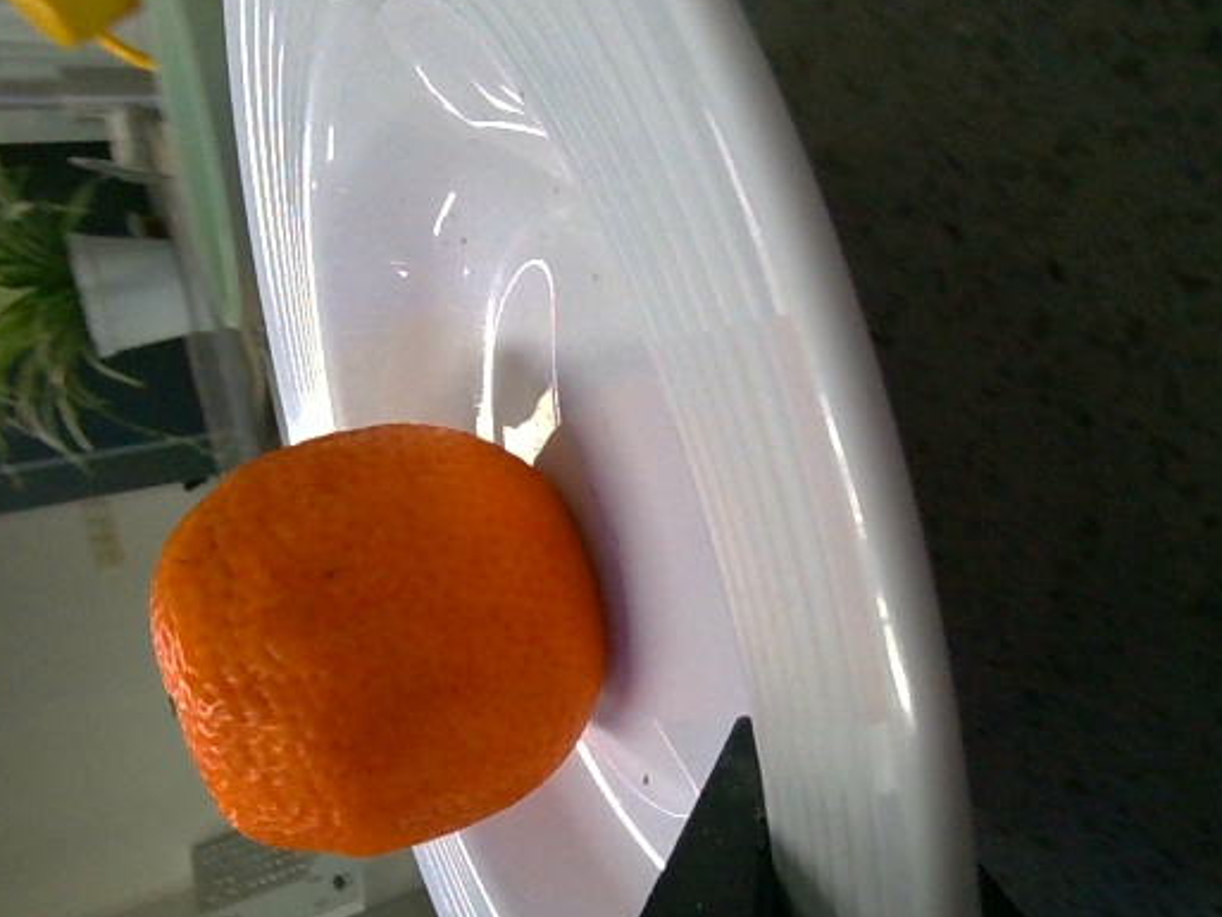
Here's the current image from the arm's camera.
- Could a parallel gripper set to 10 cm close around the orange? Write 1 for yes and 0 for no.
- 1
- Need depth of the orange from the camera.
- 13.5 cm.
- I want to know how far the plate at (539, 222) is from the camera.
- 14.6 cm.
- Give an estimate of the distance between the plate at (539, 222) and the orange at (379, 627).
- 6.6 cm.
